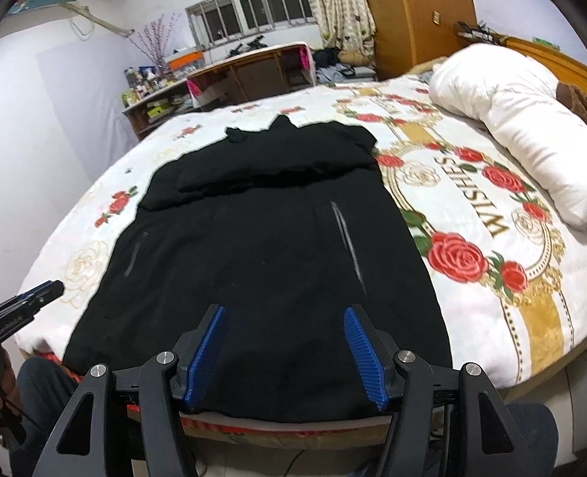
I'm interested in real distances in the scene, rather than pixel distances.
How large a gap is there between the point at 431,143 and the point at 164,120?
1.973m

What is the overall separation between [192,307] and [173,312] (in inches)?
1.13

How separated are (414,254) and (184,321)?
0.281 m

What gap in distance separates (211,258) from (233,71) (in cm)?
168.4

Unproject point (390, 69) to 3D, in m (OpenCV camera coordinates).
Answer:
(0.733, -1.266, 1.390)

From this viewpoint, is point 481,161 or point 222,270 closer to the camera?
point 222,270

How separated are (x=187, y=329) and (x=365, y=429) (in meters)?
0.219

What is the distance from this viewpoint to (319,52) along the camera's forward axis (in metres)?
1.486

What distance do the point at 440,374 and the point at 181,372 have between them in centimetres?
8.9

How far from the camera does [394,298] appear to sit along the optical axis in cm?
22.6

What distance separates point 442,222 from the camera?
0.327 m

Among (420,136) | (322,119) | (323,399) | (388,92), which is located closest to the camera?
(323,399)

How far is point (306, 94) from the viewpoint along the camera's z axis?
112.8cm

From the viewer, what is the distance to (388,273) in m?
0.250

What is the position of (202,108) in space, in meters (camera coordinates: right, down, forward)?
(-0.648, -0.958, 1.498)

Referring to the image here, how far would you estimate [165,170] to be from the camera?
0.540 m

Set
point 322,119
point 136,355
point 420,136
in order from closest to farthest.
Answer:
1. point 136,355
2. point 420,136
3. point 322,119

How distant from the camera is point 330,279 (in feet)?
0.849

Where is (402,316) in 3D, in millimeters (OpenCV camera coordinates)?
(106, 74, 209)

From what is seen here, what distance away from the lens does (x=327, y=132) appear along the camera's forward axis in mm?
462

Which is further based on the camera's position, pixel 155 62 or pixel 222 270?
pixel 155 62

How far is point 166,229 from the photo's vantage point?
15.29 inches

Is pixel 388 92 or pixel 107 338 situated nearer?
pixel 107 338
